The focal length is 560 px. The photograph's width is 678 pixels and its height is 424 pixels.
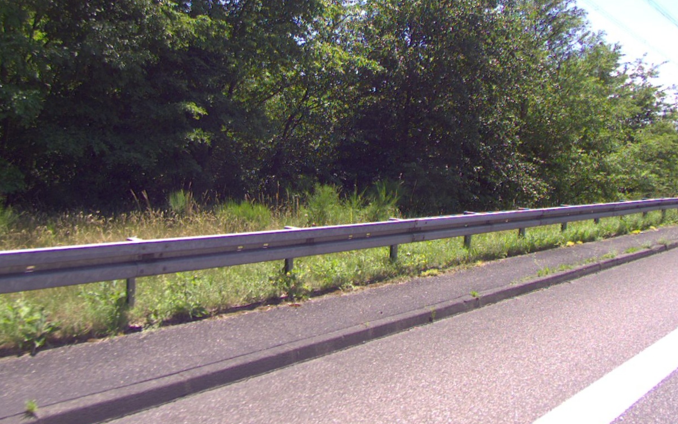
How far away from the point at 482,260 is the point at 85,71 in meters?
8.34

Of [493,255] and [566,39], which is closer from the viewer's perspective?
[493,255]

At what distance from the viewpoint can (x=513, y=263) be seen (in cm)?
879

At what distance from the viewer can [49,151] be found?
10265 millimetres

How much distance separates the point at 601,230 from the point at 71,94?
40.4ft

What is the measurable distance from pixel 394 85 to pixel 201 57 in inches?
265

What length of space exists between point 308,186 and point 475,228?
702 cm

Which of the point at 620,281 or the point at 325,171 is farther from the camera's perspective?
the point at 325,171

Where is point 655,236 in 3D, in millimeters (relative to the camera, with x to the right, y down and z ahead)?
(6860, 483, 13432)

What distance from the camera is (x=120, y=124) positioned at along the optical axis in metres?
11.7

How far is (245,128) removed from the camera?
13464mm

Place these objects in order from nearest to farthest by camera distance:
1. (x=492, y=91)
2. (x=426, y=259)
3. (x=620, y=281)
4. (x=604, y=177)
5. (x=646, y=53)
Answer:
(x=426, y=259), (x=620, y=281), (x=492, y=91), (x=604, y=177), (x=646, y=53)

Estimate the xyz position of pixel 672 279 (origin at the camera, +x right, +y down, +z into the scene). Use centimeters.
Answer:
(472, 90, 885)

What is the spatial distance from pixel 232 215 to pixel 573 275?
601 cm

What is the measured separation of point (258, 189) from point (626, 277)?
35.8 ft

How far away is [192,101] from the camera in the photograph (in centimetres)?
1173

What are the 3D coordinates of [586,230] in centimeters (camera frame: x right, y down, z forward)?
(499, 33, 1229)

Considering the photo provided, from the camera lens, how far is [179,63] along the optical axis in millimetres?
13577

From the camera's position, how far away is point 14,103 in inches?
355

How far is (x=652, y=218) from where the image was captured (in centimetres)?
1578

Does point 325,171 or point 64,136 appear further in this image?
point 325,171

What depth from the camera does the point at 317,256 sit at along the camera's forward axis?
287 inches

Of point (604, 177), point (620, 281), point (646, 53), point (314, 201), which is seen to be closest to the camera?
point (620, 281)
